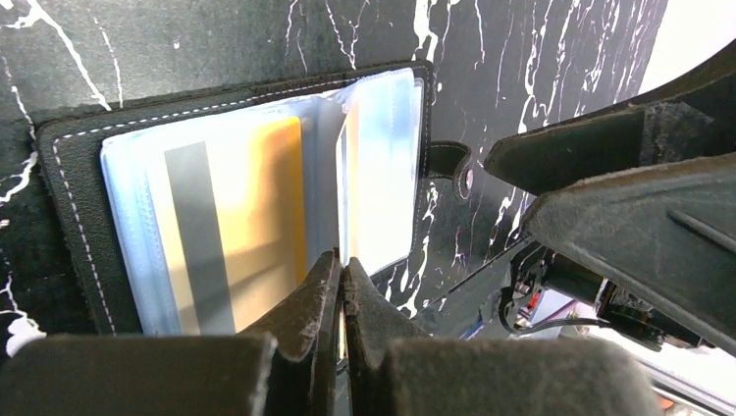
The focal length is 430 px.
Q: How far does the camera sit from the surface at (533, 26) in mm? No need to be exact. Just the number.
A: 274
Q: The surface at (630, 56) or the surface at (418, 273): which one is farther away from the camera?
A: surface at (630, 56)
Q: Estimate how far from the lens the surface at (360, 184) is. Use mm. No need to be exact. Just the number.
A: 178
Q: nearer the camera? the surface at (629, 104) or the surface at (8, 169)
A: surface at (8, 169)
